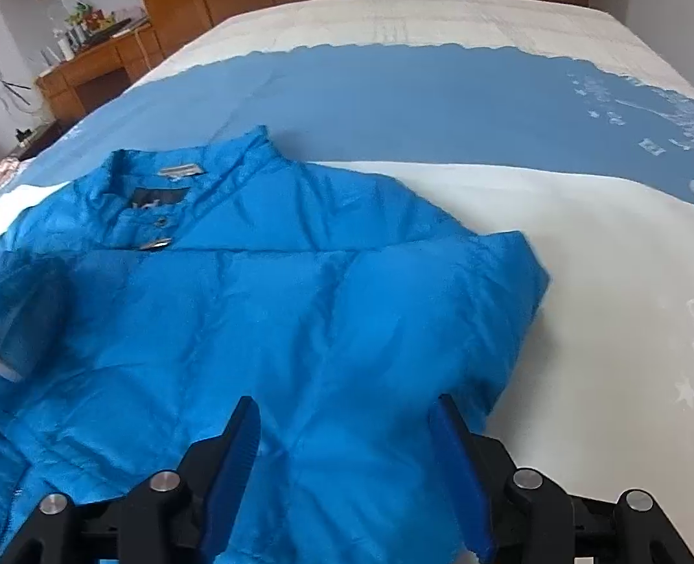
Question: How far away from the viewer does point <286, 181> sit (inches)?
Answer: 10 in

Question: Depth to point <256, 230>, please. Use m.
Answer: 0.24 m

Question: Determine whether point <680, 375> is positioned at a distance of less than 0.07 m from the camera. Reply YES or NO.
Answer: NO

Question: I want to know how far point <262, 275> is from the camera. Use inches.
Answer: 8 in

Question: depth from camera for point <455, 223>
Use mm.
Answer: 211 mm

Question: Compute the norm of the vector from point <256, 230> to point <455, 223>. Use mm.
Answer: 116 mm

